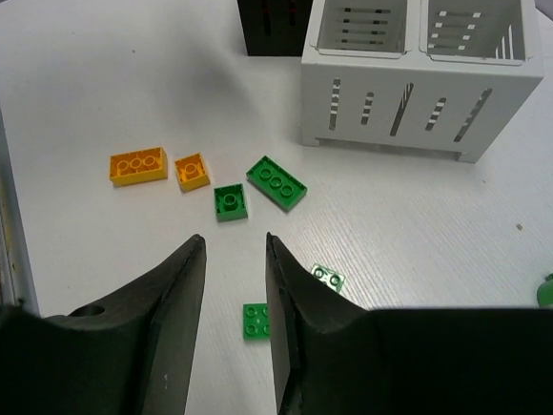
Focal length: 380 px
If the image's left-right axis were reversed, which side of the orange-yellow lego at (146, 165) would the green lego at (281, 187) be on: right or left? Left
If the orange-yellow lego at (146, 165) should be pushed toward the green lego at (281, 187), do the fingers go on its right or left side in the camera image? Left
